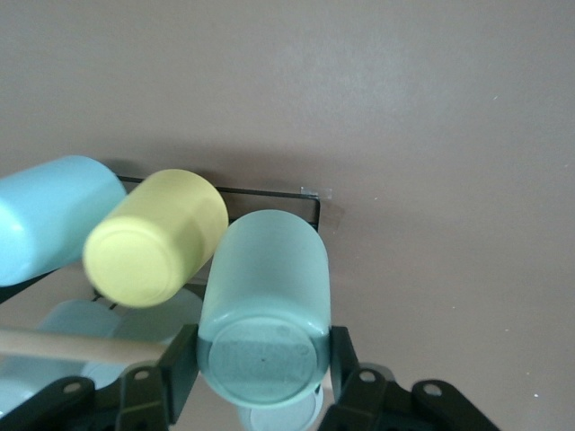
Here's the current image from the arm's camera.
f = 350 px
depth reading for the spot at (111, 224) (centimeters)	18
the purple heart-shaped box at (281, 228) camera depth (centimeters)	Purple heart-shaped box not visible
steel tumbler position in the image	No steel tumbler in view
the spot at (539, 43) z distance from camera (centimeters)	30
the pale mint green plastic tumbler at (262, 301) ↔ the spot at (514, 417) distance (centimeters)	44
